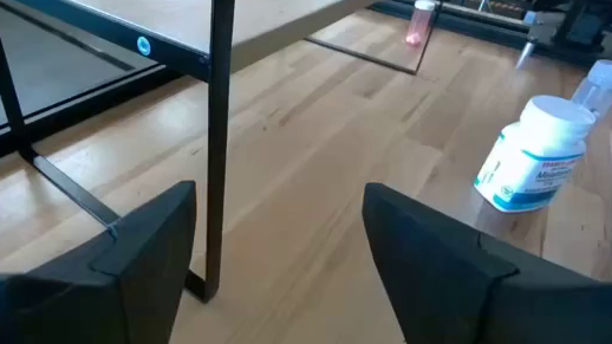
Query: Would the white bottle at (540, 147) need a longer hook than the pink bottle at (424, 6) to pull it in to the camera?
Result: no
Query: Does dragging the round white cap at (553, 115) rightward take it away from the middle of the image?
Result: yes
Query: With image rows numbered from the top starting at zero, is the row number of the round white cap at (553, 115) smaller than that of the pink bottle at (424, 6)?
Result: no
